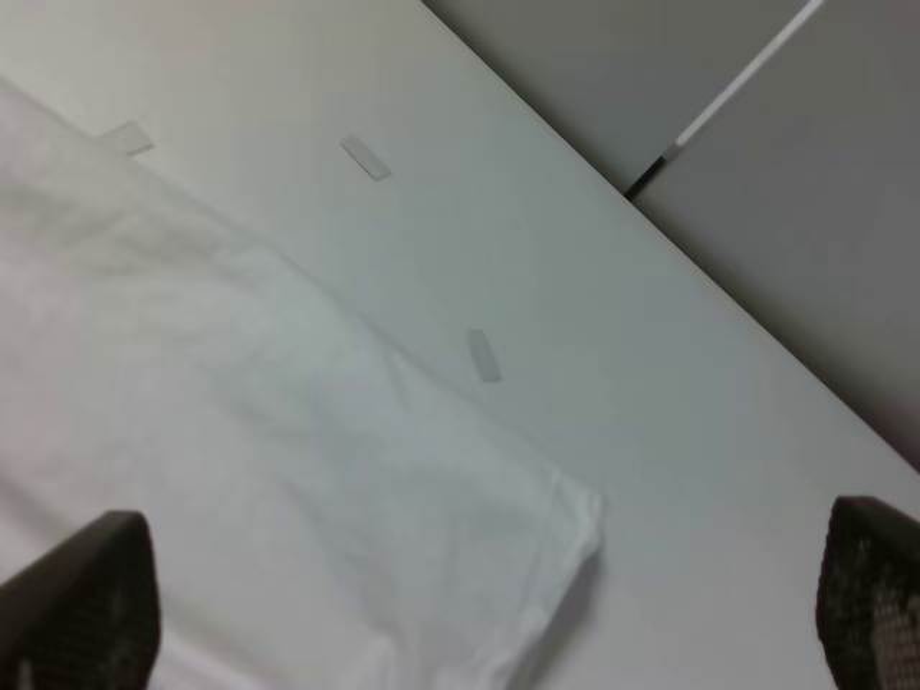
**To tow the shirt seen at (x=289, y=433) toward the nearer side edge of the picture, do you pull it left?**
yes

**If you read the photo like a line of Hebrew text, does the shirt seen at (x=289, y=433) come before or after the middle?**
after

